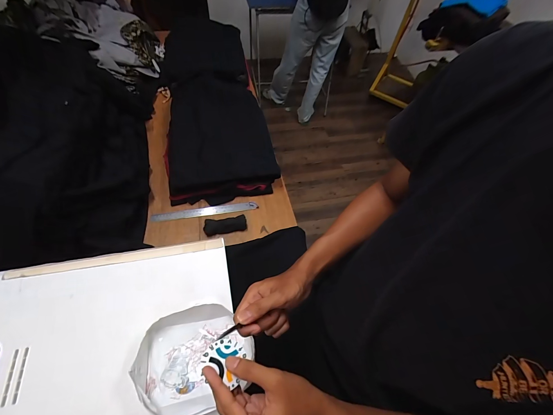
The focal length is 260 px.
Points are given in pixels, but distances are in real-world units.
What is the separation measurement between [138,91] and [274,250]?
2.701 ft

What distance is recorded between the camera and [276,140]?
2.088m

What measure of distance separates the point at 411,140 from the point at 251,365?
343 mm

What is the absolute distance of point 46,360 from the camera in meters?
0.452

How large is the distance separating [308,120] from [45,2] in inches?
69.01

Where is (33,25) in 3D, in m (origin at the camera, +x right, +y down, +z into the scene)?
(-0.872, -0.653, 0.929)

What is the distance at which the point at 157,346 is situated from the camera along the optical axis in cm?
47.2

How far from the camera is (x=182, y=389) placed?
441 mm

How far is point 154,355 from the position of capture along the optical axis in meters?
0.465

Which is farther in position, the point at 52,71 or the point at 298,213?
the point at 298,213

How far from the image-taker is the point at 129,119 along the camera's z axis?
0.879 m

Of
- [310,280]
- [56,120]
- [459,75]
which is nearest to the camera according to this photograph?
[459,75]

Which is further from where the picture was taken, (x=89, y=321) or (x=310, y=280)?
(x=89, y=321)

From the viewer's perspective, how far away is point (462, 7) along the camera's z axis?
145.7cm

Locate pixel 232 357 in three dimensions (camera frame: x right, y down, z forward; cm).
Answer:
(-5.5, 18.4, 31.9)

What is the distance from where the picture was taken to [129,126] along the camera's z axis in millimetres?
873

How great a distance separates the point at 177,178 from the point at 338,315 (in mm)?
601

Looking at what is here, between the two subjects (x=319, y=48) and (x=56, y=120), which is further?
(x=319, y=48)

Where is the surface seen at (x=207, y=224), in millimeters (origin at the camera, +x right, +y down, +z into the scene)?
(-208, 50, 776)

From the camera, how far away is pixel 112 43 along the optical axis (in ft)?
3.225

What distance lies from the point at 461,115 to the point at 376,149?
2117mm

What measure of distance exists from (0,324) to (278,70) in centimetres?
215.5

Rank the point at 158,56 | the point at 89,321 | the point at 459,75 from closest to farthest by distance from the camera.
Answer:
1. the point at 459,75
2. the point at 89,321
3. the point at 158,56
